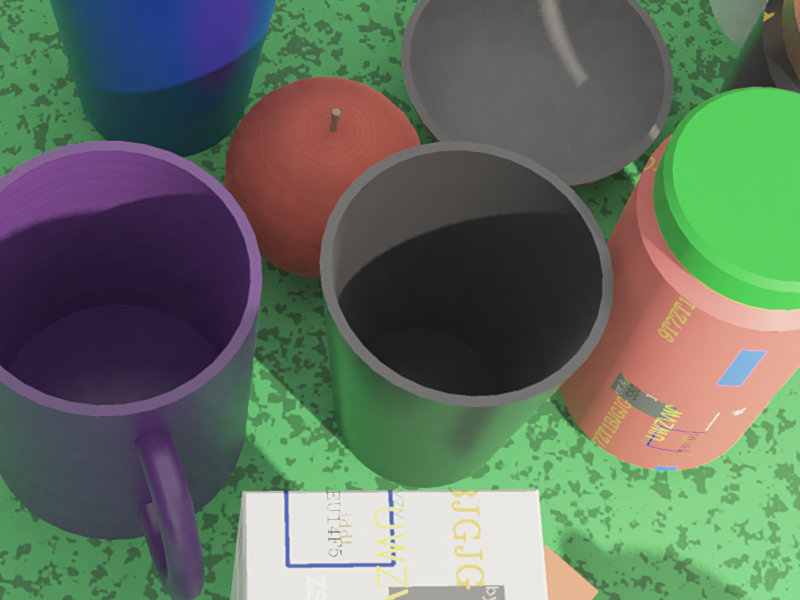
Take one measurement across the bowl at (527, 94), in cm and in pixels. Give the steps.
Physical size ≈ 9.1 cm
Edges: (409, 94), (672, 94)
Size in pixels = 672 − 409 = 263 px
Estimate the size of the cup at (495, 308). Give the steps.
Physical size ≈ 7.8 cm
Edges: (326, 325), (612, 297)
Size in pixels = √((612 − 326)² + (325 − 297)²) = 287 px
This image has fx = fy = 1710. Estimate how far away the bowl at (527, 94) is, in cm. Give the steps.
Depth = focal length × physical size / size in pixels = 1710 × 9.1 / 263 = 59.2 cm
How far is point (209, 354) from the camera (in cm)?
54.9
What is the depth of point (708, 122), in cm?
45.5
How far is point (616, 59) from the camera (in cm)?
60.8
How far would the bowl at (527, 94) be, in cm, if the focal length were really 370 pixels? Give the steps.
Depth = focal length × physical size / size in pixels = 370 × 9.1 / 263 = 12.8 cm
